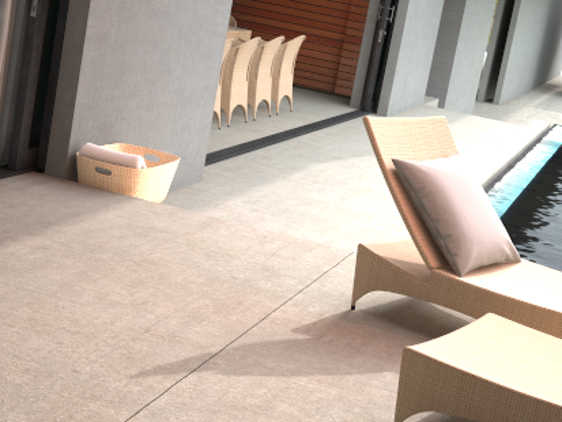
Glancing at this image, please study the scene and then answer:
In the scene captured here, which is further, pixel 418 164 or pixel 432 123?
pixel 432 123

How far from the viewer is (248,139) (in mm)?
10805

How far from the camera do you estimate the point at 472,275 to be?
5.02 metres

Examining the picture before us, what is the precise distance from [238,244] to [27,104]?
1475 millimetres

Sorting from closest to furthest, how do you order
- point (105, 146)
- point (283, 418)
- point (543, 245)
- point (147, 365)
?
point (283, 418) < point (147, 365) < point (105, 146) < point (543, 245)

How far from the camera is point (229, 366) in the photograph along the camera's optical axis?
424cm

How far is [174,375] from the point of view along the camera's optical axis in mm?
4072

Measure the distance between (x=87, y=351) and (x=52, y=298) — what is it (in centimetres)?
55

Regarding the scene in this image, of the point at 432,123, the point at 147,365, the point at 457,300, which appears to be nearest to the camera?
the point at 147,365

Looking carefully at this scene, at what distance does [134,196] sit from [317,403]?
2834 millimetres

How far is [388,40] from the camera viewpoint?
14.4 meters

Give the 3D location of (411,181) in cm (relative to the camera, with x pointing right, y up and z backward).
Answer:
(55, 12, -504)

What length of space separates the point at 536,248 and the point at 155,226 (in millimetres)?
3597

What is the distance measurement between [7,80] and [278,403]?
10.7ft

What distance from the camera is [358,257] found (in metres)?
5.14

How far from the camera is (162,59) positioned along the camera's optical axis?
24.8 feet

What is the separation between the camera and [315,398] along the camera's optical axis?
4091 millimetres

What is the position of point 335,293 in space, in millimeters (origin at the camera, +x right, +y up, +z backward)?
(245, -369, -5396)

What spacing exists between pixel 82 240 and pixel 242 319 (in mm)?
1081

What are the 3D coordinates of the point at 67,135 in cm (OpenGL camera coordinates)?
(-117, 41, -662)

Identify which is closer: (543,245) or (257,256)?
(257,256)

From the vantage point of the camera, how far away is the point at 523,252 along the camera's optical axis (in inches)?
331

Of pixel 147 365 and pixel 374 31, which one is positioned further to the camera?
pixel 374 31
